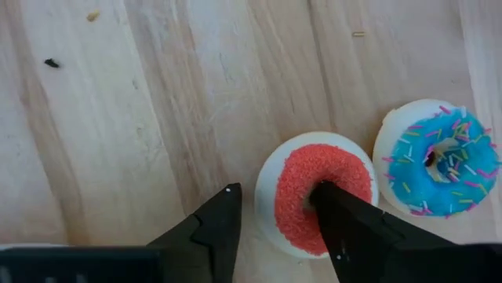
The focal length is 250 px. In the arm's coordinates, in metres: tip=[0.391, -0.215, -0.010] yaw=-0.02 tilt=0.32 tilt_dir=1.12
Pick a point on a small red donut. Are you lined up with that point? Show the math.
Small red donut: at (295, 174)
Going straight down, the gripper lands at: (276, 188)
Offset right in the image ≈ 0.003 m
Offset up in the image ≈ 0.009 m
Image right, in the arm's axes = (cos(yaw), sin(yaw)) = (cos(-0.02), sin(-0.02)) = (1.000, -0.020)
Image up, in the arm's axes = (-sin(yaw), cos(yaw)) = (0.020, 1.000)
Move = offset right * image right + offset up * image up = 0.003 * (1.000, -0.020) + 0.009 * (0.020, 1.000) = (0.003, 0.009) m
Target = tip + move = (0.391, -0.215) + (0.003, 0.009) = (0.394, -0.206) m
Distance to move = sqrt(0.003^2 + 0.009^2) = 0.009 m
Lined up (within 0.02 m)? 0.009 < 0.02, so yes
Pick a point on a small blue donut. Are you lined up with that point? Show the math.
Small blue donut: at (435, 167)
Going straight down, the gripper lands at: (276, 188)
Offset right in the image ≈ 0.065 m
Offset up in the image ≈ 0.009 m
Image right, in the arm's axes = (cos(yaw), sin(yaw)) = (cos(-0.02), sin(-0.02)) = (1.000, -0.020)
Image up, in the arm's axes = (-sin(yaw), cos(yaw)) = (0.020, 1.000)
Move = offset right * image right + offset up * image up = 0.065 * (1.000, -0.020) + 0.009 * (0.020, 1.000) = (0.065, 0.008) m
Target = tip + move = (0.391, -0.215) + (0.065, 0.008) = (0.456, -0.207) m
Distance to move = sqrt(0.065^2 + 0.008^2) = 0.065 m
Lined up (within 0.02 m)? 0.065 >= 0.02, so no
